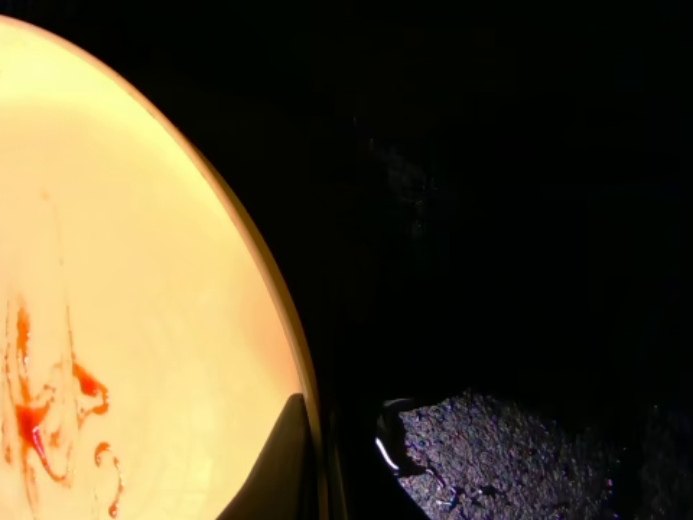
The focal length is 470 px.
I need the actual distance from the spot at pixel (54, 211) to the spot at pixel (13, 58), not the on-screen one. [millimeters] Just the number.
40
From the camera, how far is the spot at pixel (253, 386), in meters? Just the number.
0.111
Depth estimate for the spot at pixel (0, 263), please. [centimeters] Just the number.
12.8
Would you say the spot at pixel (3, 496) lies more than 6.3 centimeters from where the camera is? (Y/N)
Y
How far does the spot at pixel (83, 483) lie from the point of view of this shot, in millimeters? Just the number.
135
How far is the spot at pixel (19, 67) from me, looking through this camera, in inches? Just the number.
4.4
